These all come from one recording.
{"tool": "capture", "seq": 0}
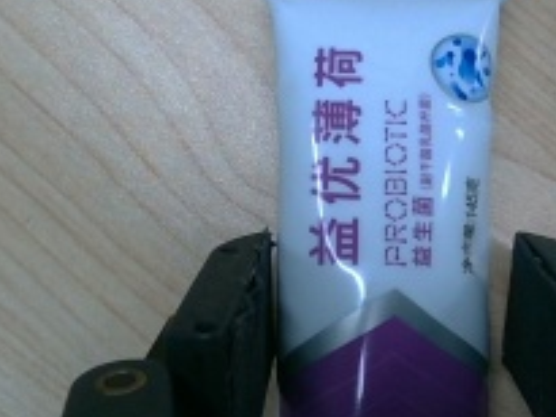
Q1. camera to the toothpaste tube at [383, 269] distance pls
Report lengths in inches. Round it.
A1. 4 inches.

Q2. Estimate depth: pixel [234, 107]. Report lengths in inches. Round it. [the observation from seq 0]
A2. 5 inches.

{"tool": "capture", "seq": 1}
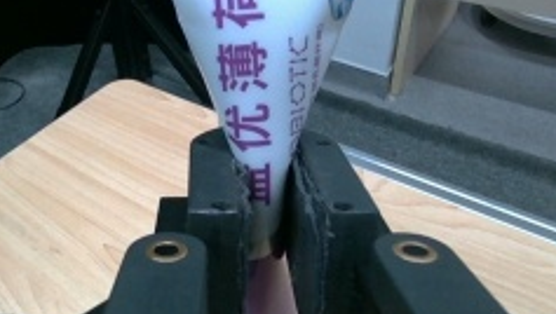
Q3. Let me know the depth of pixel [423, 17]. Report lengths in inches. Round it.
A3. 58 inches.

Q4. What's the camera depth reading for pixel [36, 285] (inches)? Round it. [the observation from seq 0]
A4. 5 inches.

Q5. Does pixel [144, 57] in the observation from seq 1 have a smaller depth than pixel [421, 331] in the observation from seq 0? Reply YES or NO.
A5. NO.

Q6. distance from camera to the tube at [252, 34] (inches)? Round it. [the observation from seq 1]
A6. 3 inches.

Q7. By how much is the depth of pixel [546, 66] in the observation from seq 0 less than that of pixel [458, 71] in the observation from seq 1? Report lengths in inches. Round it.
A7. 60 inches.

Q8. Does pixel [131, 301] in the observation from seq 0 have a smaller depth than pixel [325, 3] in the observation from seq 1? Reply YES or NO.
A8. NO.

